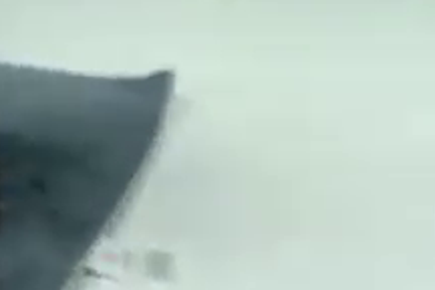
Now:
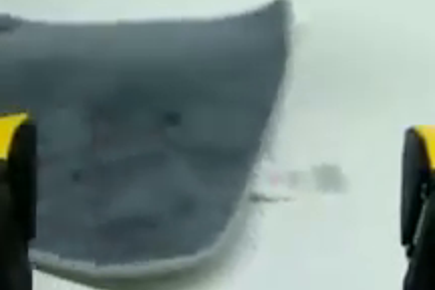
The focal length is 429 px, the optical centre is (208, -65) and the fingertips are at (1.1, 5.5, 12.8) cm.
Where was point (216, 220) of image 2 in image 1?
[52, 286]
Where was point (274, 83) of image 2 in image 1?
[136, 160]
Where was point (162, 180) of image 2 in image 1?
[17, 238]
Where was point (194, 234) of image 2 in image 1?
out of view
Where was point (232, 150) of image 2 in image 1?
[80, 221]
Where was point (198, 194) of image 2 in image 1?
[42, 259]
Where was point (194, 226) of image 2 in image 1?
[31, 287]
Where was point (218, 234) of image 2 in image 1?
out of view
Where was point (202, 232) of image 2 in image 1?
out of view
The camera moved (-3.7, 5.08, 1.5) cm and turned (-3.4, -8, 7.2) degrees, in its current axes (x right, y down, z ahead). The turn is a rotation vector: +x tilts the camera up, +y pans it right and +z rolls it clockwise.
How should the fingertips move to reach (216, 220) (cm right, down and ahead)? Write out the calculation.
In image 1: (52, 286)
Lens distortion: too large to triangulate
Depth by eye ≈ 15.0 cm
Right of the camera ≈ 0.3 cm
Down from the camera ≈ 11.9 cm
From the fingertips = (right, down, depth) - fingertips = (0.3, 11.9, 15.0) - (1.1, 5.5, 12.8) = (-0.8, 6.4, 2.2) cm
Between the fingers? no
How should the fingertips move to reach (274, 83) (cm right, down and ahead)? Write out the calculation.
In image 1: (136, 160)
Lens distortion: too large to triangulate
Depth by eye ≈ 27.4 cm
Right of the camera ≈ 4.5 cm
Down from the camera ≈ 10.0 cm
From the fingertips = (right, down, depth) - fingertips = (4.5, 10.0, 27.4) - (1.1, 5.5, 12.8) = (3.4, 4.5, 14.6) cm
Between the fingers? no
